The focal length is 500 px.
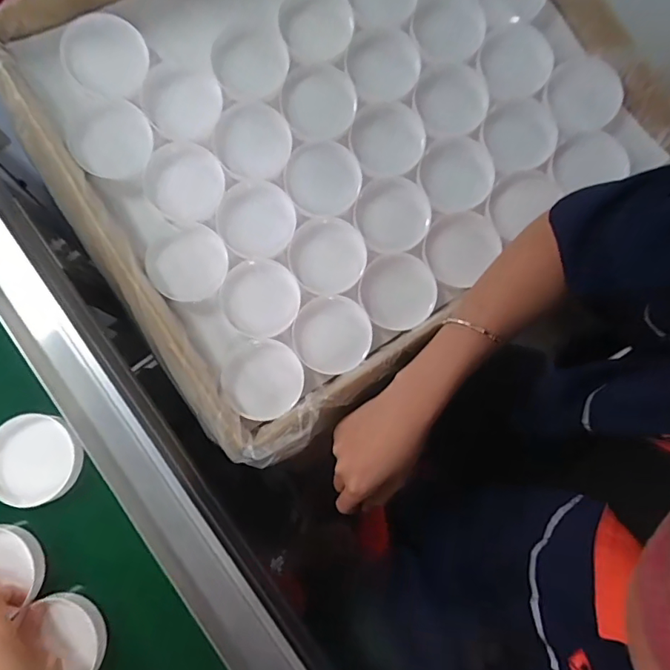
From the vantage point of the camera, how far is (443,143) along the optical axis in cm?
51.8

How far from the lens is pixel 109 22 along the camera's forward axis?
482 mm

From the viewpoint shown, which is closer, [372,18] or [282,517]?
[372,18]

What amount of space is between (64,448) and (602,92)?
0.63 metres

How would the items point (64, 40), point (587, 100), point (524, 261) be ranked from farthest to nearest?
point (587, 100) → point (64, 40) → point (524, 261)

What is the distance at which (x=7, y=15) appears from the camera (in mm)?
448

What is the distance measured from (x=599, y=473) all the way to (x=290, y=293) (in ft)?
1.01

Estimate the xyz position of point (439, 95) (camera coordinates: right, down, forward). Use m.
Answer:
(0.108, -0.246, 0.518)

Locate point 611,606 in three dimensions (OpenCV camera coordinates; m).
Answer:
(0.132, 0.130, 0.240)

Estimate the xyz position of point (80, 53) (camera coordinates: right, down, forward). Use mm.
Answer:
(-241, -267, 478)

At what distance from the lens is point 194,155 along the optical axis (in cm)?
49.3

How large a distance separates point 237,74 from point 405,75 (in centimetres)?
16.9

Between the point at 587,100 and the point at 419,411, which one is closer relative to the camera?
the point at 419,411

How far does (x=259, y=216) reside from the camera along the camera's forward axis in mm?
499

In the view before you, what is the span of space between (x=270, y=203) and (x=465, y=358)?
242 mm

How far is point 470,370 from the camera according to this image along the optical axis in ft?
1.43

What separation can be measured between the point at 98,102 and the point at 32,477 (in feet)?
1.16

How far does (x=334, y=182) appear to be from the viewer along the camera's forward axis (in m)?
0.51

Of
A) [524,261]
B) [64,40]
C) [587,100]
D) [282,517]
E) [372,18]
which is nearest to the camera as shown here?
[524,261]

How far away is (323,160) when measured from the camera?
1.682 feet

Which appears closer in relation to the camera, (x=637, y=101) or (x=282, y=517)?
(x=637, y=101)

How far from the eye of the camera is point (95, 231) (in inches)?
17.74

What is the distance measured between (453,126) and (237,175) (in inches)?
8.93
